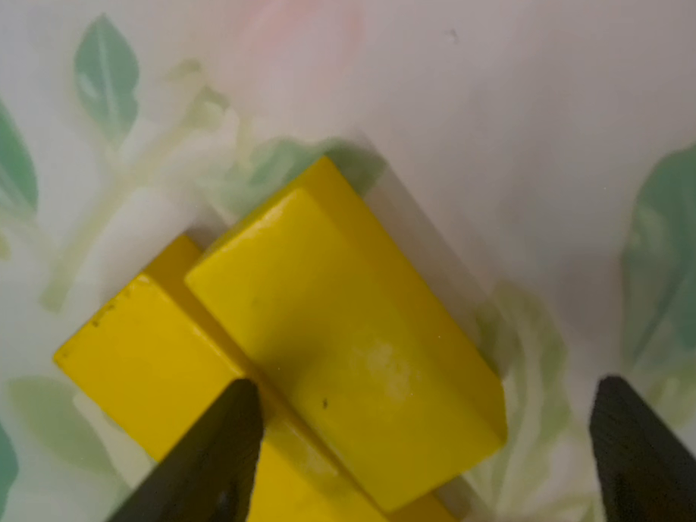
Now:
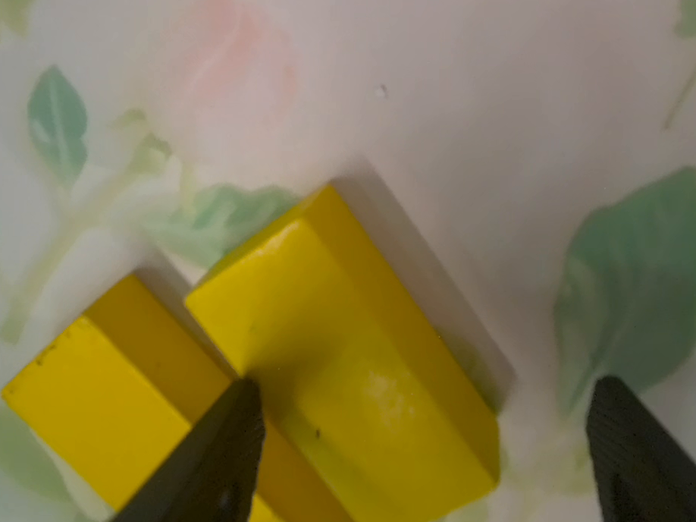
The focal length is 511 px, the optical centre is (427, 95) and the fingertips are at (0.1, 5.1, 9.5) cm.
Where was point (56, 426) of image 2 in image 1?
[113, 391]
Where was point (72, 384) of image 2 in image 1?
[129, 345]
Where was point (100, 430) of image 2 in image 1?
[155, 392]
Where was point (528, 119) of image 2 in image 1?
[601, 63]
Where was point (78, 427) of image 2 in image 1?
[136, 391]
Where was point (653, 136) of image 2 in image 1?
out of view
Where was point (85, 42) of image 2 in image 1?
out of view
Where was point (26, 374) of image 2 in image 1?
[81, 336]
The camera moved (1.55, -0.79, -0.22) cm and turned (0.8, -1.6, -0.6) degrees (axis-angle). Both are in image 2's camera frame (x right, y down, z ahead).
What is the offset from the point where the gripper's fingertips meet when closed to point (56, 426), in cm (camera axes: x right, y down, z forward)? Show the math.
Match in image 1: (113, 391)
Lens distortion: small
With the camera's turn undone = (113, 391) rotated by (-0.8, 1.6, 0.6) degrees = (127, 392)
Disparity in x = 127 − 56 = 71 px
Pixels from centre = 127 − 427 = -300 px
Depth = (focal length × move right − pixels from centre × move ahead) / disparity = (511 × 1.55 − (-300) × (-0.22)) / 71 = (792.05 − 66) / 71 = 726.05 / 71 = 10.2 cm
Right of the camera ≈ -7.4 cm
Down from the camera ≈ 6.2 cm
From the fingertips = (right, down, depth) − fingertips = (-7.4, 6.2, 10.2) − (0.1, 5.1, 9.5) = (-7.5, 1.1, 0.7) cm
Between the fingers? no
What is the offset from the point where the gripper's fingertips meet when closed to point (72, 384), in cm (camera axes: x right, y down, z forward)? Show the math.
Match in image 1: (129, 345)
Lens distortion: small
With the camera's turn undone = (129, 345) rotated by (-0.8, 1.6, 0.6) degrees = (143, 347)
Disparity in x = 143 − 72 = 71 px
Pixels from centre = 143 − 427 = -284 px
Depth = (focal length × move right − pixels from centre × move ahead) / disparity = (511 × 1.55 − (-284) × (-0.22)) / 71 = (792.05 − 62.48) / 71 = 729.57 / 71 = 10.3 cm
Right of the camera ≈ -7.2 cm
Down from the camera ≈ 5.4 cm
From the fingertips = (right, down, depth) − fingertips = (-7.2, 5.4, 10.3) − (0.1, 5.1, 9.5) = (-7.3, 0.3, 0.8) cm
Between the fingers? no
